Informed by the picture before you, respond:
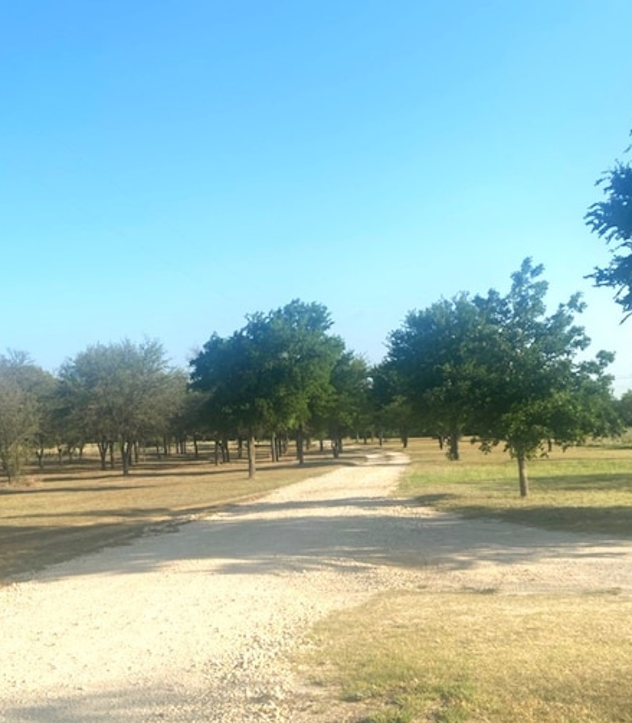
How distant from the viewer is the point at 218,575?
1332 cm

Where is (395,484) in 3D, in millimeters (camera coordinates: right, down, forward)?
(3160, 4933, 34458)

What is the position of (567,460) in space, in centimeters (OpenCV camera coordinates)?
(1661, 652, 5714)

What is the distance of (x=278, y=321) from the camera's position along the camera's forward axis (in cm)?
4533

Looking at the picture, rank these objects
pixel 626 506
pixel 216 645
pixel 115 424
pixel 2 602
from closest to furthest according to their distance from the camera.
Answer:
pixel 216 645 → pixel 2 602 → pixel 626 506 → pixel 115 424

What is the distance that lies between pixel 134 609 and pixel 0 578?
172 inches

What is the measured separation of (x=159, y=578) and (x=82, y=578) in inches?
51.9

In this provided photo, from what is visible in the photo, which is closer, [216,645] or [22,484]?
[216,645]

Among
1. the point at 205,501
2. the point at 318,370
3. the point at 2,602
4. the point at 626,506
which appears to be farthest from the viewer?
the point at 318,370

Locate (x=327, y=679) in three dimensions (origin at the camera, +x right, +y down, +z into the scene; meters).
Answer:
(0.09, 2.66, 7.19)

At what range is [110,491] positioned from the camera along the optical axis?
4044 cm

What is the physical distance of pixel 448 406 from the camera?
28.2 m

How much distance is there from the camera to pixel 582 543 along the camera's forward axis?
16.0m

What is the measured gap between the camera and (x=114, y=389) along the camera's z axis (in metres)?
56.1

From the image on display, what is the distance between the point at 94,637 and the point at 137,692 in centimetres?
242

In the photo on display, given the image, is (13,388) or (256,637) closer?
(256,637)

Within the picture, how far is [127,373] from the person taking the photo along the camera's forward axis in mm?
56820

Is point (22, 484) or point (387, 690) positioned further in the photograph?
point (22, 484)

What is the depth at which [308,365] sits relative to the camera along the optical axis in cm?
4494

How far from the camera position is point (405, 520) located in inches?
824

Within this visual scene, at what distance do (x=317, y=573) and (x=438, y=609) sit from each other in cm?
351

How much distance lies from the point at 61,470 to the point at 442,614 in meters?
68.7

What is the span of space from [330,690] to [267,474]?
1698 inches
